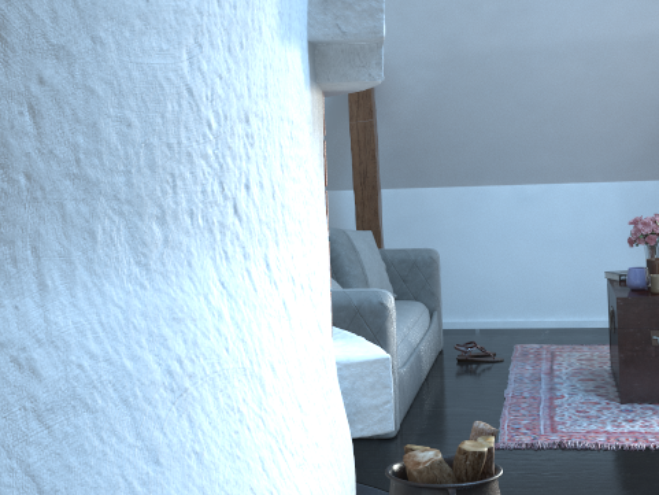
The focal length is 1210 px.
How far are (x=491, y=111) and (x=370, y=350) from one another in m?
4.59

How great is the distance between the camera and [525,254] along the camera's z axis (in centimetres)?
814

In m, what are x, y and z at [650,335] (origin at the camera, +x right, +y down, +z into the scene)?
(1.46, 0.40, 5.65)

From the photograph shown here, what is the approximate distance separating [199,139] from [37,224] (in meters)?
0.42

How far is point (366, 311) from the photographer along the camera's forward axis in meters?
5.10

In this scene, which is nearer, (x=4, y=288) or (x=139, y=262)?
(x=4, y=288)

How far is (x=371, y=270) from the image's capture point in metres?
6.96

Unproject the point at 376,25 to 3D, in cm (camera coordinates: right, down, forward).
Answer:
(11, -54, 290)

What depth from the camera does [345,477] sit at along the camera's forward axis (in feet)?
9.03

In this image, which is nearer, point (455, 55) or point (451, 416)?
point (451, 416)

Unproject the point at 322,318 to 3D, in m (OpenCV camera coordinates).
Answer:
(-0.02, 0.17, 2.89)

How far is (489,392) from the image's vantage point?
6057 millimetres

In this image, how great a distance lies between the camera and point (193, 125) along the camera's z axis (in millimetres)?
2373

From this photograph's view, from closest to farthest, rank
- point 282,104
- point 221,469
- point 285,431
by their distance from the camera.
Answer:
point 221,469 → point 285,431 → point 282,104

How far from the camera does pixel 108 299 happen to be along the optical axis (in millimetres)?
2168

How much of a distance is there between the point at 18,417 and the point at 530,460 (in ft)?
10.2

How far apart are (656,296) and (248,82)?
3.56 m

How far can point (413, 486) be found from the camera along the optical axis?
3322mm

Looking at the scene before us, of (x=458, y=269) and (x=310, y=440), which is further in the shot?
(x=458, y=269)

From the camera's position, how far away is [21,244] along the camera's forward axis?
82.0 inches

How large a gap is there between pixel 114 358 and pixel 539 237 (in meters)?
6.26

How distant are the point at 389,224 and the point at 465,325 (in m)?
0.84

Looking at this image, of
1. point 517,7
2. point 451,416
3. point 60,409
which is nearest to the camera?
point 60,409
